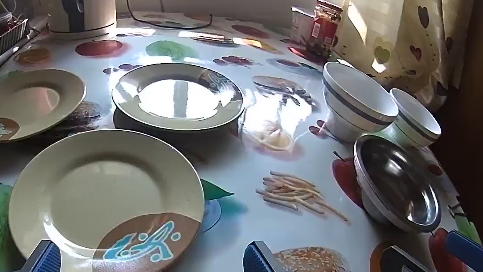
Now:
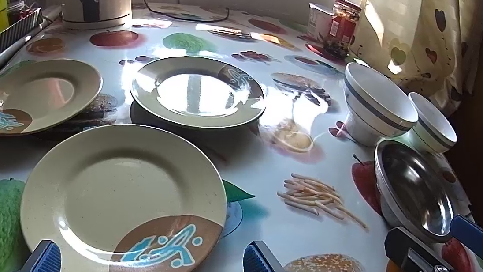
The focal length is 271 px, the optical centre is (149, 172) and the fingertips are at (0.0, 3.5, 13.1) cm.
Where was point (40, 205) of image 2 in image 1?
[27, 208]
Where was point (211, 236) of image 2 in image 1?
[189, 232]
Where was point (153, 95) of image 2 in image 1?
[135, 101]
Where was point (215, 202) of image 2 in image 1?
[193, 200]
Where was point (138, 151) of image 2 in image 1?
[120, 154]
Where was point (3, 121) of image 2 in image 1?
out of view
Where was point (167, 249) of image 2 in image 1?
[147, 245]
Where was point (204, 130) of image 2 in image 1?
[184, 133]
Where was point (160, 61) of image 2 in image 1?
[142, 68]
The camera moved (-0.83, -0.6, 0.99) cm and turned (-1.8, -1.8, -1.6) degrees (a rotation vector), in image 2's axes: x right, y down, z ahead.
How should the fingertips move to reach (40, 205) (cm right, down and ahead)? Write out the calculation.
Same point in image 1: (27, 208)
Lens distortion: too large to triangulate
Estimated depth ≈ 18.3 cm
Right of the camera ≈ -7.8 cm
Down from the camera ≈ 2.4 cm
Offset = (right, down, depth) − fingertips = (-7.8, 2.4, 18.3) − (0.0, 3.5, 13.1) = (-7.8, -1.1, 5.2) cm
If I closed now, would that point be between the fingertips? no
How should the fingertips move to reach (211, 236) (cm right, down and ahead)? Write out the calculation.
Same point in image 1: (189, 232)
Lens distortion: too large to triangulate
Estimated depth ≈ 16.8 cm
Right of the camera ≈ 4.0 cm
Down from the camera ≈ 4.1 cm
Offset = (right, down, depth) − fingertips = (4.0, 4.1, 16.8) − (0.0, 3.5, 13.1) = (4.0, 0.6, 3.7) cm
If I closed now, would that point be between the fingertips? no
